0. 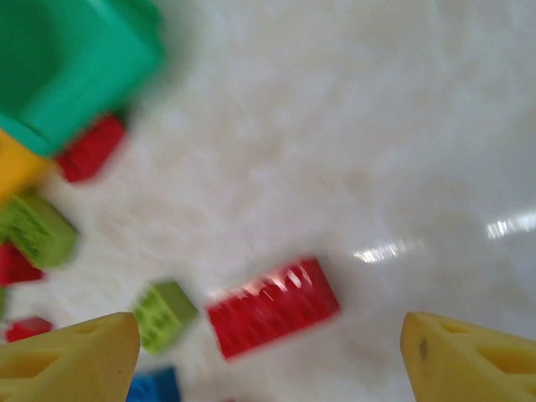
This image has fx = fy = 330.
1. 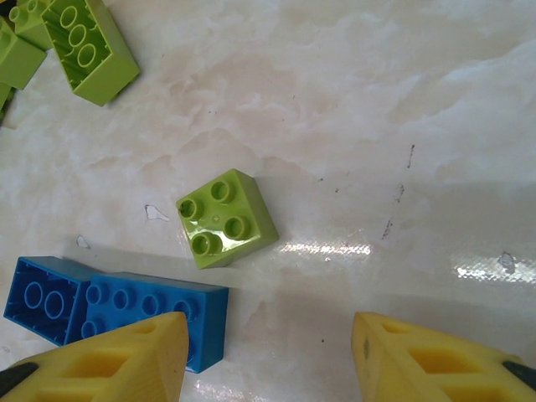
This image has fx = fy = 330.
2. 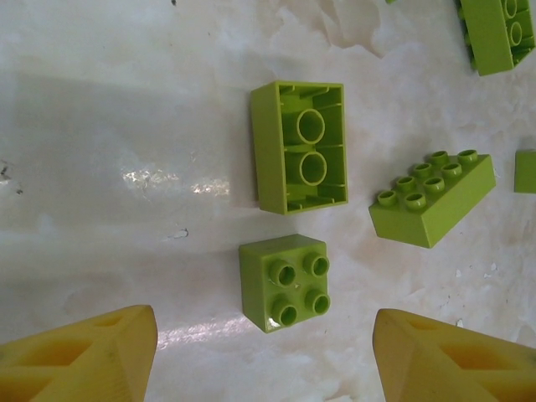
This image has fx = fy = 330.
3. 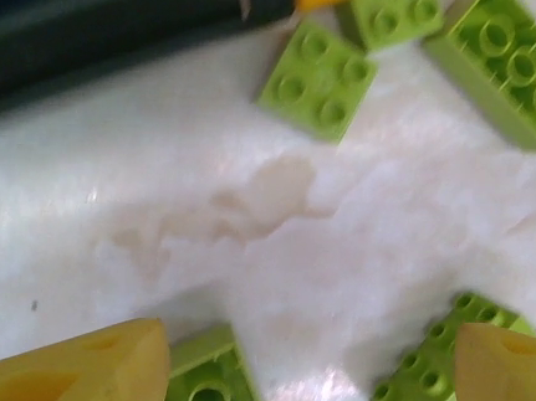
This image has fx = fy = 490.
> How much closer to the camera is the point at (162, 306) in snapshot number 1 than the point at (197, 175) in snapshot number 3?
4.0 centimetres
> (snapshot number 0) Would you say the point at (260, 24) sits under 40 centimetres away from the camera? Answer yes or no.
yes
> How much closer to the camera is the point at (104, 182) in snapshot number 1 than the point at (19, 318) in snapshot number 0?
11.0 centimetres
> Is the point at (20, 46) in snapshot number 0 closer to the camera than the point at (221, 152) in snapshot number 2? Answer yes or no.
no
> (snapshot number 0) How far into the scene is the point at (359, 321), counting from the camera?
15.9 centimetres
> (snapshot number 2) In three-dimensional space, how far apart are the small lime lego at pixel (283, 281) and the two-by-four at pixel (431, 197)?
8.7 centimetres
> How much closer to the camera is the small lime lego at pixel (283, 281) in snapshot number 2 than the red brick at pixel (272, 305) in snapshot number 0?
3.3 centimetres
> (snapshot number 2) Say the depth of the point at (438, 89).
19.6 centimetres
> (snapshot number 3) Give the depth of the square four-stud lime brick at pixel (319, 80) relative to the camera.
16.0 centimetres
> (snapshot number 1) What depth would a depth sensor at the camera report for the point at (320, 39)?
14.8 centimetres
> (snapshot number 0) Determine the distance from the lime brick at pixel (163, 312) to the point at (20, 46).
22.7 centimetres
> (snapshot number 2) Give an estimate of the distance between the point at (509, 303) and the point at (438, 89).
19.3 centimetres
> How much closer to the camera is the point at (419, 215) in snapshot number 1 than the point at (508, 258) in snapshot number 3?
8.0 centimetres
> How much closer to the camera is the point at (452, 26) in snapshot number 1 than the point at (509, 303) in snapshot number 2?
14.0 centimetres
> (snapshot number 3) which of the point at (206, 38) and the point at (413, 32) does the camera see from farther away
the point at (413, 32)
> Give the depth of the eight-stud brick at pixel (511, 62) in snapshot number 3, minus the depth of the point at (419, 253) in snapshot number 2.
-3.0 centimetres
